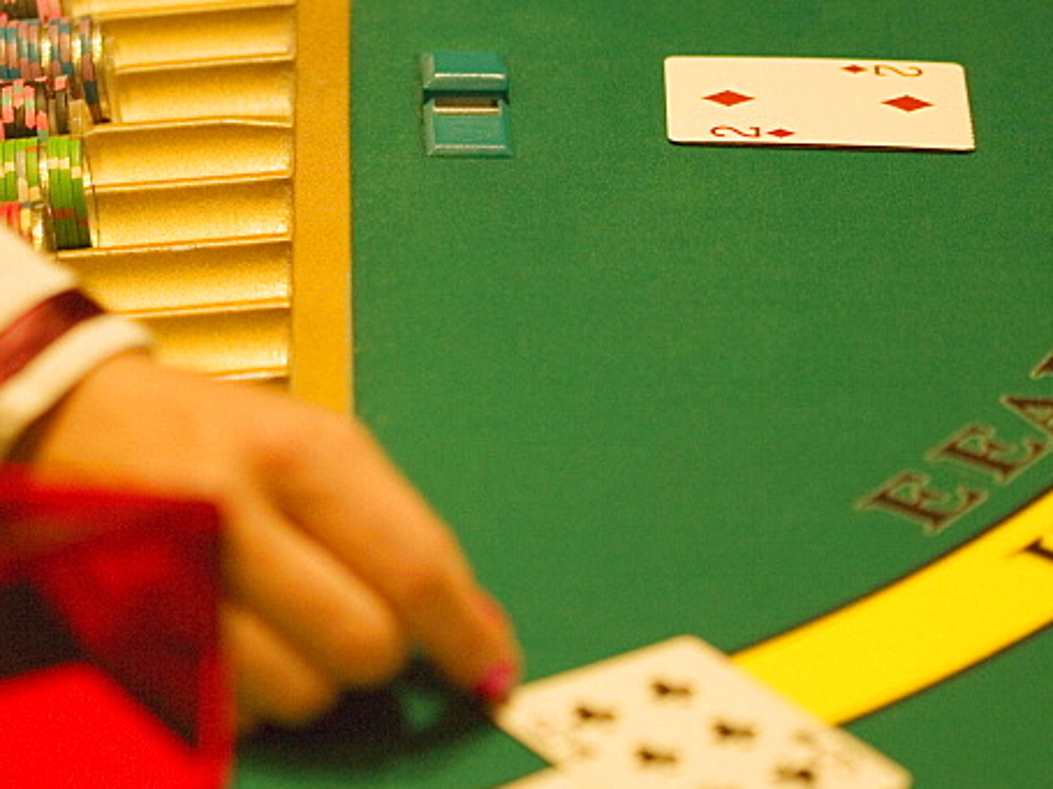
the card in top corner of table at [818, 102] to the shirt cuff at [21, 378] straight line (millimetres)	330
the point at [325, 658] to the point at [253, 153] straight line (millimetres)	268
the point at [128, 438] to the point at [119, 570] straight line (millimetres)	96
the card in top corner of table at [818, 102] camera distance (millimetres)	1010
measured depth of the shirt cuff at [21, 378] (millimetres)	776
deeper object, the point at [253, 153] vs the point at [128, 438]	point at [253, 153]
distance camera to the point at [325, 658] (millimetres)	762
